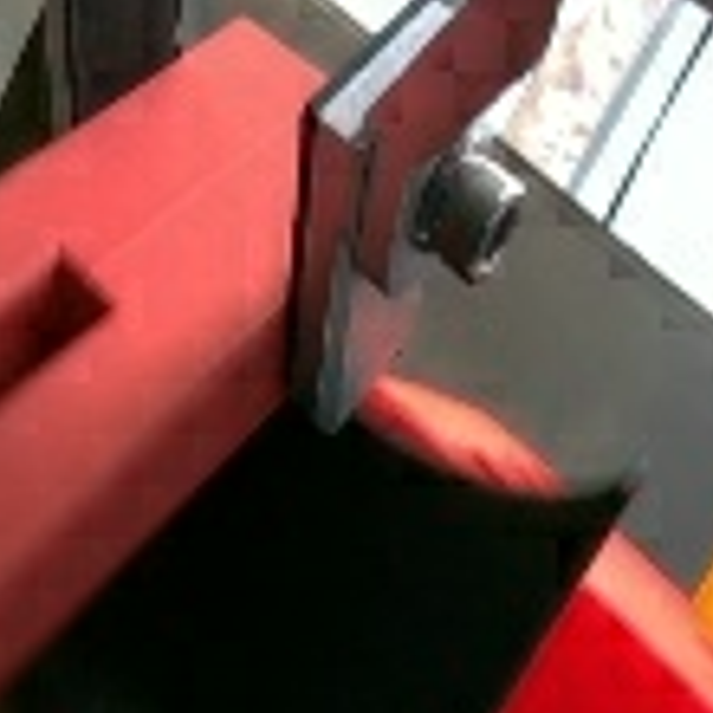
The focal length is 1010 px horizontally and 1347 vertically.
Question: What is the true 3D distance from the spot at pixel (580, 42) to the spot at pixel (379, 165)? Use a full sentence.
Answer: The actual distance between the spot at pixel (580, 42) and the spot at pixel (379, 165) is close to 57.5 centimetres.

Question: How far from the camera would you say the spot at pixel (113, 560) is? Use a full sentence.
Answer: From the viewpoint of this photo, the spot at pixel (113, 560) is 11.5 centimetres away.

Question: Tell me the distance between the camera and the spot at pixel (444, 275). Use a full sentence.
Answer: The scene depth at the spot at pixel (444, 275) is 60.4 centimetres.

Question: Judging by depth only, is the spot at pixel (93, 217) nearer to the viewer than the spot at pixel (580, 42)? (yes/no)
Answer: Yes

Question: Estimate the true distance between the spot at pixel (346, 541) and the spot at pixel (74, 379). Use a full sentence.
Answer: The segment joining the spot at pixel (346, 541) and the spot at pixel (74, 379) has a length of 5.4 centimetres.

